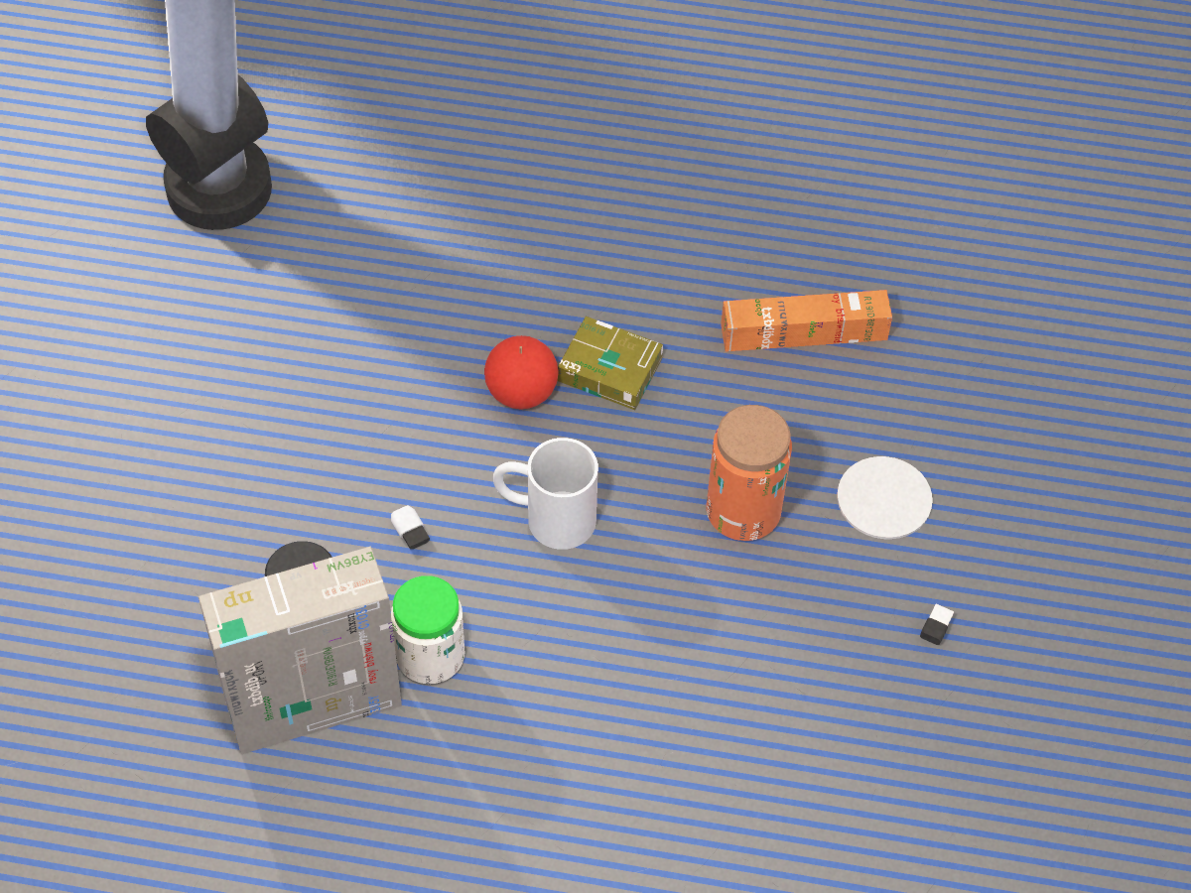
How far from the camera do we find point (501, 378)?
7.688ft

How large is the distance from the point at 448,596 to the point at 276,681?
0.182 metres

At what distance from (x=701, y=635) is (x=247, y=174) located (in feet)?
2.408

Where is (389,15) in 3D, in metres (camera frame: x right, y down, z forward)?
(-0.242, -0.507, 2.691)

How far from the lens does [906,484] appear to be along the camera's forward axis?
234.6cm

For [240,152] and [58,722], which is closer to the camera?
[58,722]

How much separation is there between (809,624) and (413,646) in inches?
15.66

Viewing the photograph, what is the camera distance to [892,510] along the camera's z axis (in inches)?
91.69

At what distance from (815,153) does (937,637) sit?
0.630 m

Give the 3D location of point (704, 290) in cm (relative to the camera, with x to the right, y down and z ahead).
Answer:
(11.8, -16.9, 248.1)

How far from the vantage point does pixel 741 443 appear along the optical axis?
86.71 inches

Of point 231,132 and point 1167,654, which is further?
point 231,132

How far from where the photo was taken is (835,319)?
2.409 meters

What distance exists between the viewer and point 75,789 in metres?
2.151

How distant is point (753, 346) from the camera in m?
2.434

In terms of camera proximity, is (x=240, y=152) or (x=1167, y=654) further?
(x=240, y=152)

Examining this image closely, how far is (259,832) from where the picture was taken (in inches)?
83.88

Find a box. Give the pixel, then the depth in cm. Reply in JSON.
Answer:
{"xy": [806, 320], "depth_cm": 240.7}
